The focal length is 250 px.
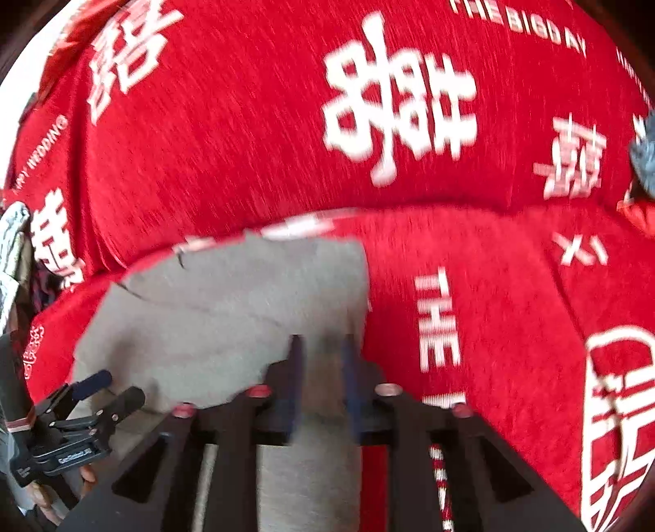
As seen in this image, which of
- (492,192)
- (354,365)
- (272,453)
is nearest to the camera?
(354,365)

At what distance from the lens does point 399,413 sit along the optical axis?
0.07m

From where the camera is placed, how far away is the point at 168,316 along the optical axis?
0.855 ft

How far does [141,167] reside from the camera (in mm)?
268

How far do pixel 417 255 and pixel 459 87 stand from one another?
0.706ft

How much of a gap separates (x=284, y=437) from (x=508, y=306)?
0.22 metres

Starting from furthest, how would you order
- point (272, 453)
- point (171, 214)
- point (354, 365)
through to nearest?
point (171, 214), point (272, 453), point (354, 365)

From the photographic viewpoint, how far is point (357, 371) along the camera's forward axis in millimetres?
95

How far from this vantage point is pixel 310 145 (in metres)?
0.25

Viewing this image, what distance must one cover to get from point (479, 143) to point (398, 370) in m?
0.28

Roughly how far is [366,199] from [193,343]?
0.868 feet

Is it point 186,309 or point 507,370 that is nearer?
point 507,370

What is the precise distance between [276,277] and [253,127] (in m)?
0.17

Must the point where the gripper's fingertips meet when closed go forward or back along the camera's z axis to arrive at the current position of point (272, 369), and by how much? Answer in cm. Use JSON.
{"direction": "back", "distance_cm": 3.4}

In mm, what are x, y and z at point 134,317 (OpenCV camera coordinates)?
(-258, 53, 275)

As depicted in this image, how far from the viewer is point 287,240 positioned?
30.1 cm

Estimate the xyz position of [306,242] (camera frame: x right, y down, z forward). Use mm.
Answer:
(-17, -42, 287)

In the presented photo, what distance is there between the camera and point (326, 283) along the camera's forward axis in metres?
0.24

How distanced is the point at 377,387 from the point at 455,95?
308 millimetres

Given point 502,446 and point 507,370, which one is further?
point 507,370

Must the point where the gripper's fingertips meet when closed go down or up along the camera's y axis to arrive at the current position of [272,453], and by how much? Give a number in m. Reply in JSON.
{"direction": "down", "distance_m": 0.084}

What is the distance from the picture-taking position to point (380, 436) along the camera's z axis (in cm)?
6.8

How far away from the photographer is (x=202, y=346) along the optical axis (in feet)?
0.72

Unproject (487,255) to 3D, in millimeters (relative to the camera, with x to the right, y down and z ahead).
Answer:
(186, -27, 237)

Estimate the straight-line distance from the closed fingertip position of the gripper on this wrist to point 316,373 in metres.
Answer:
0.06

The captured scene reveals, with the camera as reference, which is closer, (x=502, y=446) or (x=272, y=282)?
(x=502, y=446)

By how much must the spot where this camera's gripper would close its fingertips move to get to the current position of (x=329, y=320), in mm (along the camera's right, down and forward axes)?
(6, -2, 81)
